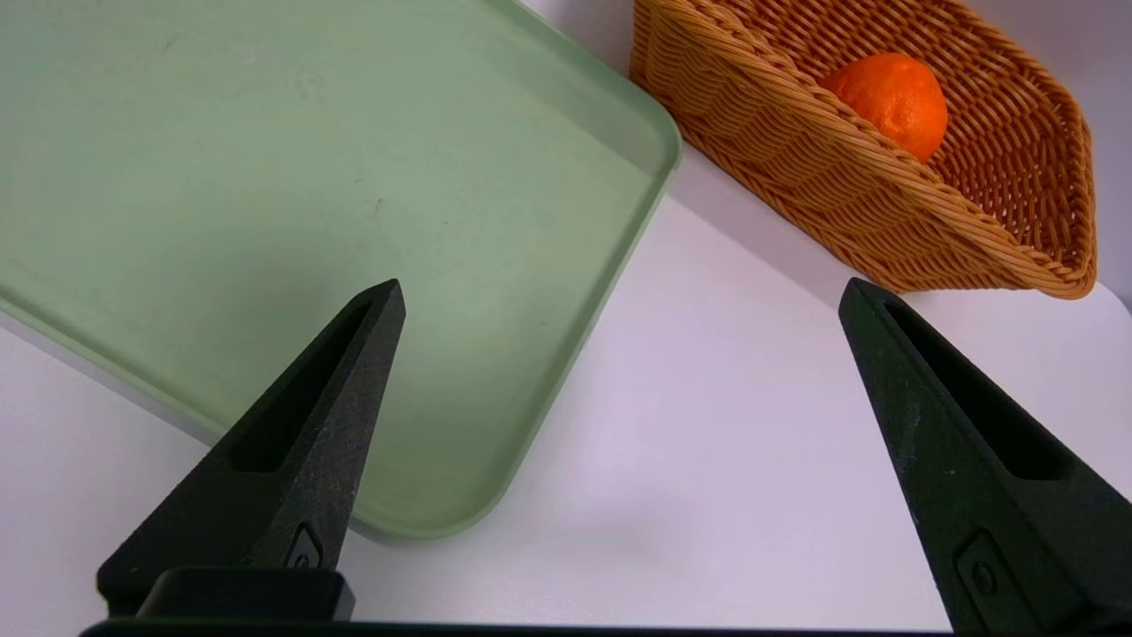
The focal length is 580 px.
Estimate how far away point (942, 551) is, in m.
0.08
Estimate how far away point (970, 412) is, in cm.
8.5
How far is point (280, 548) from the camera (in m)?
0.07
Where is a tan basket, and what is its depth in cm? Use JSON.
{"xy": [973, 219], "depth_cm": 26.8}
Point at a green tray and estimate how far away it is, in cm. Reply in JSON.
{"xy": [272, 153], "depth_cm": 24.5}
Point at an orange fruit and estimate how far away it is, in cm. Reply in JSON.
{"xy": [886, 85], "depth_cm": 30.0}
